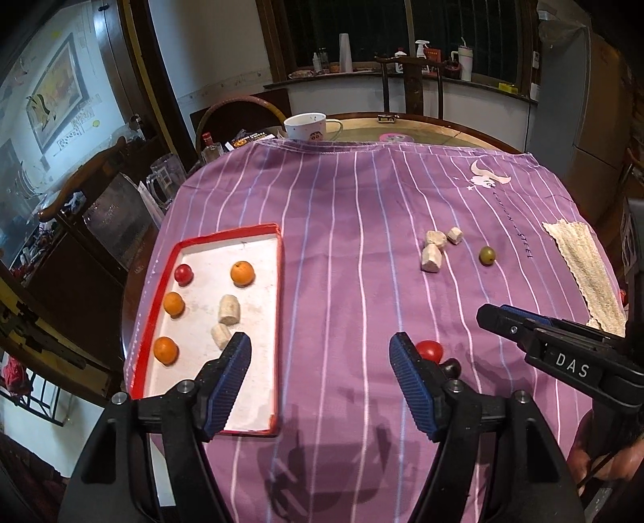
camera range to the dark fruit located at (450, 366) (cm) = 21.7
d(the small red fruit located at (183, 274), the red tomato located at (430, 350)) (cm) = 35.9
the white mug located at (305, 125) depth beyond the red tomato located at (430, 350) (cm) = 26.1
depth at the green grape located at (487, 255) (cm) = 30.0
